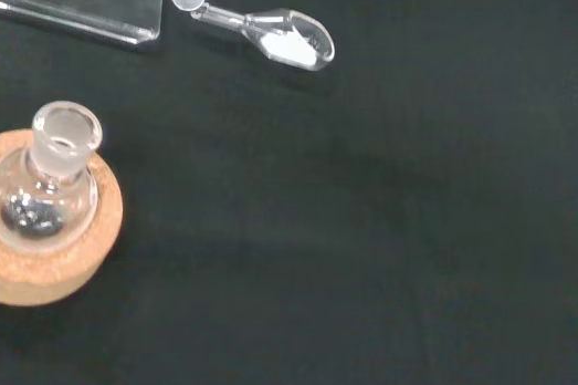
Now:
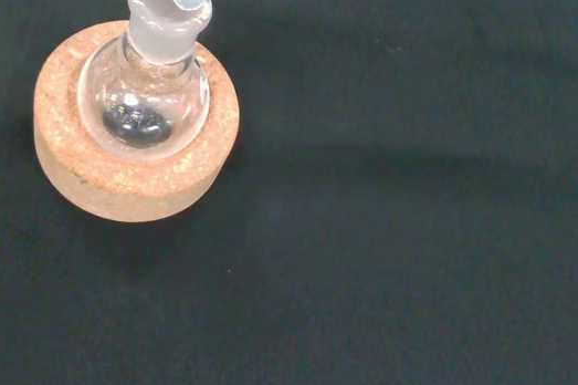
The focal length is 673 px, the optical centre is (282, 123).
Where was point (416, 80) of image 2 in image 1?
[281, 183]
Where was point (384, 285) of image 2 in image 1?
[238, 362]
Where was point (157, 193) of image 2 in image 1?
[44, 281]
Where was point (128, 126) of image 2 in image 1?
[24, 223]
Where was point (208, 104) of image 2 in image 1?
[95, 205]
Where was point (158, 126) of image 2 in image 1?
[50, 224]
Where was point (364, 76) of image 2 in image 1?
[237, 179]
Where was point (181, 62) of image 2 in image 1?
[73, 175]
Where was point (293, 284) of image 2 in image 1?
[159, 361]
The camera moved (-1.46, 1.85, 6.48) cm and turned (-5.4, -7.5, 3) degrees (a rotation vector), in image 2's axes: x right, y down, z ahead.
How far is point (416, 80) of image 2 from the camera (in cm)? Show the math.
In image 1: (281, 183)
Lens distortion: small
Corrected for the turn = (281, 183) rotated by (5.4, 7.5, -3) degrees = (371, 117)
Shift in x = 371 - 416 = -45 px
Pixels from centre = 371 - 282 = 89 px
Depth = (focal length · move right - pixels from centre · move ahead) / shift = (673 · (-1.46) - 89 · 6.48) / (-45) = (-982.58 - 576.72) / (-45) = -1559.3 / (-45) = 34.7 cm
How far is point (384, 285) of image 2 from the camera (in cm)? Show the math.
In image 1: (238, 362)
Lens distortion: small
Corrected for the turn = (238, 362) rotated by (5.4, 7.5, -3) degrees = (337, 292)
Shift in x = 337 - 384 = -47 px
Pixels from centre = 337 - 282 = 55 px
Depth = (focal length · move right - pixels from centre · move ahead) / shift = (673 · (-1.46) - 55 · 6.48) / (-47) = (-982.58 - 356.4) / (-47) = -1338.98 / (-47) = 28.5 cm
